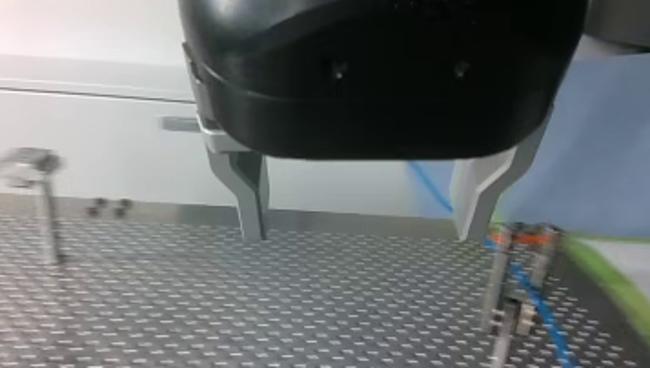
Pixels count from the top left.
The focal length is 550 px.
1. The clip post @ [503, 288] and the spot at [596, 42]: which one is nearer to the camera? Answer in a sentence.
Measured from the camera, the closer of the clip post @ [503, 288] and the spot at [596, 42] is the clip post @ [503, 288].
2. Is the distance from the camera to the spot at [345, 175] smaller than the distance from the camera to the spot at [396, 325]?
no
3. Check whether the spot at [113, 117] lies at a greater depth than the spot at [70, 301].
yes
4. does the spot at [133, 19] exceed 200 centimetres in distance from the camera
no
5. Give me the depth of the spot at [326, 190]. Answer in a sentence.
The spot at [326, 190] appears at a camera distance of 113.9 centimetres.
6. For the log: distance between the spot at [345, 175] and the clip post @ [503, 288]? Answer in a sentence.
The actual distance between the spot at [345, 175] and the clip post @ [503, 288] is close to 84.4 centimetres.
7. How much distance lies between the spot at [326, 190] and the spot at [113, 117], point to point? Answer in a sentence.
Between the spot at [326, 190] and the spot at [113, 117], the distance is 44.6 centimetres.
